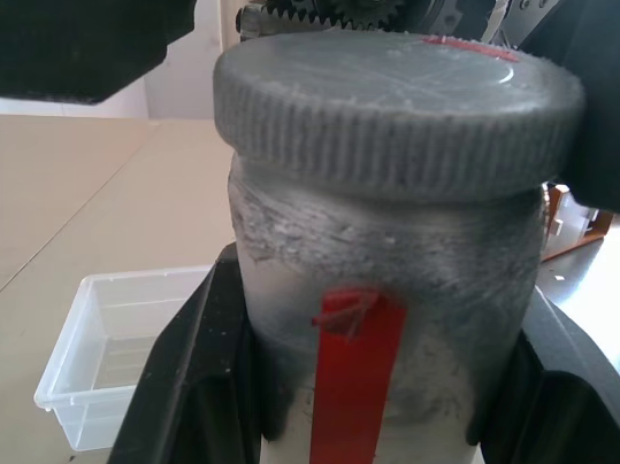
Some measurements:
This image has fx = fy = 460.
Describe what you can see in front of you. A scuffed grey container with a ribbed lid and a strip of red tape is held up close between black gripper fingers. Behind it, a clear plastic bin sits on a tan surface. Some gears and other mechanical parts show at the top, and the background is bright and pale.
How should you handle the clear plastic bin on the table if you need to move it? Grip it gently by its rim and keep it level, since thin plastic can flex or crack if squeezed hard.
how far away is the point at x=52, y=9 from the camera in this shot 3.1 inches
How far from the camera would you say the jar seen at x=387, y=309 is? 2.2 inches
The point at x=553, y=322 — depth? 2.7 inches
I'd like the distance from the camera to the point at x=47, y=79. 3.3 inches
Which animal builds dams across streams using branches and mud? The beaver
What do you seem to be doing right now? Gripping a lidded container
